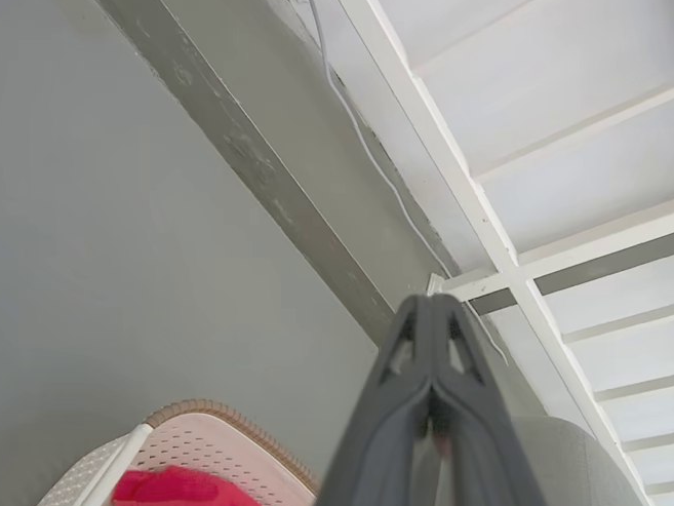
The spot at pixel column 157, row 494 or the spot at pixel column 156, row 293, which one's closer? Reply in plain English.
The spot at pixel column 157, row 494 is nearer.
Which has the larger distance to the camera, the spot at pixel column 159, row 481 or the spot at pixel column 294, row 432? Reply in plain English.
It would be the spot at pixel column 294, row 432.
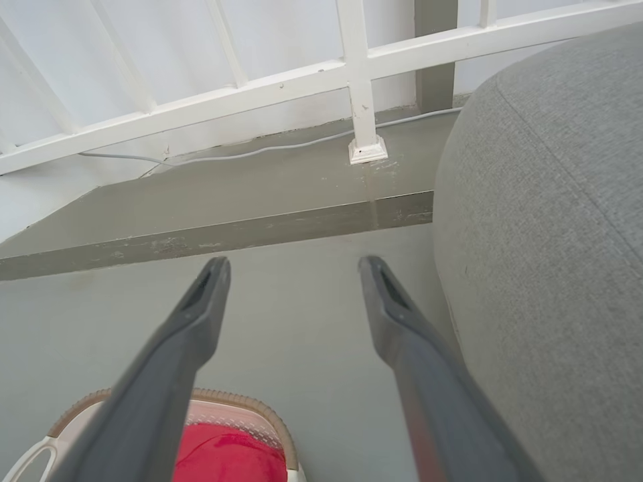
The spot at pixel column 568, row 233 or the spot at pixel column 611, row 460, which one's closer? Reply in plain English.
The spot at pixel column 611, row 460 is nearer.
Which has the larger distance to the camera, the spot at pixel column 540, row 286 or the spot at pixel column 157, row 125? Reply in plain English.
It would be the spot at pixel column 157, row 125.
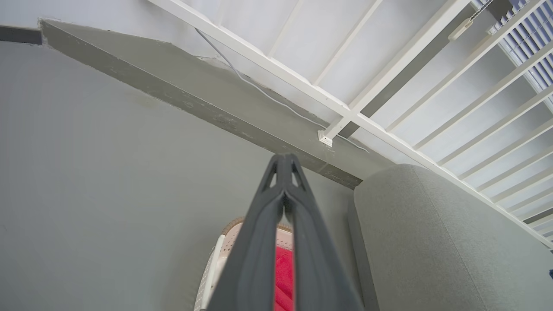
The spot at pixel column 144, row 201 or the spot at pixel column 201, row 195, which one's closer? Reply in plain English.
The spot at pixel column 144, row 201 is nearer.
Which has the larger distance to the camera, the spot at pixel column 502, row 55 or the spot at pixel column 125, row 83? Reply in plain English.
It would be the spot at pixel column 502, row 55.
